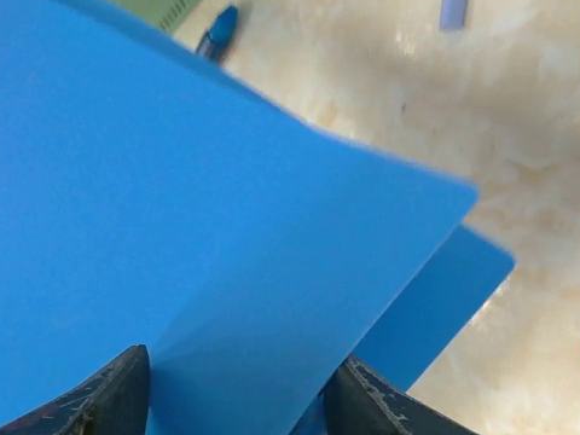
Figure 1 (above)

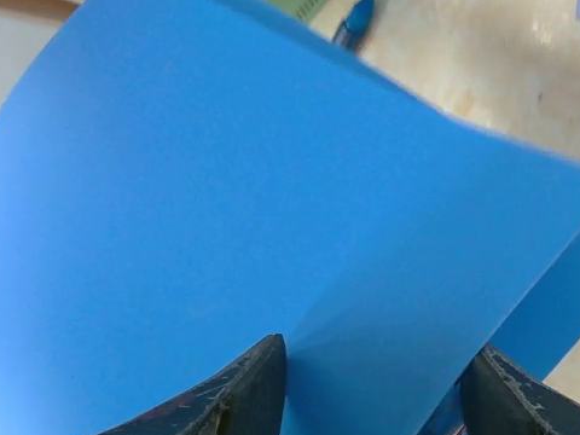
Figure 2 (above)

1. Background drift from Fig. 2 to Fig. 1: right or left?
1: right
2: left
2: left
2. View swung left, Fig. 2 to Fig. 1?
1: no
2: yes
1: no
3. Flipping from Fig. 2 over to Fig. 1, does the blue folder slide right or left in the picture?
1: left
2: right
1: left
